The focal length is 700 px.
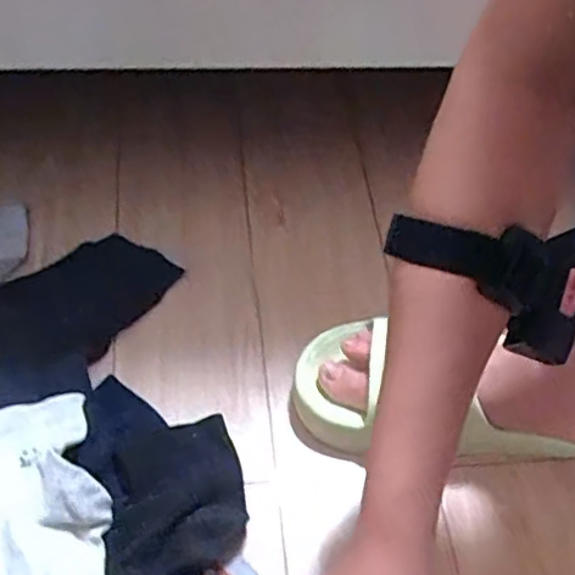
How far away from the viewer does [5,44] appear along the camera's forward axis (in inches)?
21.01

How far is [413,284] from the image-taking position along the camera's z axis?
0.348m

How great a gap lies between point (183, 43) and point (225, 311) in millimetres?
206

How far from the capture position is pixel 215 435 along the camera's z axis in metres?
0.516

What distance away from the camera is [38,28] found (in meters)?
0.522

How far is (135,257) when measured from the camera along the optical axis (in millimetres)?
632

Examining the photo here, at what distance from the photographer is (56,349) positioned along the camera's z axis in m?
0.565

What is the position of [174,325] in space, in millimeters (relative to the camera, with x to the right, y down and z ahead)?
(-97, 36, 604)

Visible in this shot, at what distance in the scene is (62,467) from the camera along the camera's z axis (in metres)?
0.460

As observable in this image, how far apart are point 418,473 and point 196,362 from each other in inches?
12.00

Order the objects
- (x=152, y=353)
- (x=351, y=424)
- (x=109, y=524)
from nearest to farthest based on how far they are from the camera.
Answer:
1. (x=109, y=524)
2. (x=351, y=424)
3. (x=152, y=353)

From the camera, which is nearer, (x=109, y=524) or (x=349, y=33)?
(x=109, y=524)

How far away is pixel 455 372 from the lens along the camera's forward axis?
334 millimetres

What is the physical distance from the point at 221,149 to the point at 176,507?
379 mm

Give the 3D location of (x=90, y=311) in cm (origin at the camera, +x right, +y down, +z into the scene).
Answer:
(-16.6, 2.3, 59.3)

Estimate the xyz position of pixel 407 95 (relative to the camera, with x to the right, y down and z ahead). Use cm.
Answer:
(12.2, -18.7, 75.5)

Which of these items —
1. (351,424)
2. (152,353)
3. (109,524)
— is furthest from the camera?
(152,353)

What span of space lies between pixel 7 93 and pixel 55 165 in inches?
3.81

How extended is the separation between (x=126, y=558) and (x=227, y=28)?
0.376 metres

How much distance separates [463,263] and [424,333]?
3.8 cm

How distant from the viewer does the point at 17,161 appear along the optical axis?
0.655 metres

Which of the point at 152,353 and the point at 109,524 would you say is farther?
the point at 152,353

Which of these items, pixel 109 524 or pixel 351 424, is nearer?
pixel 109 524
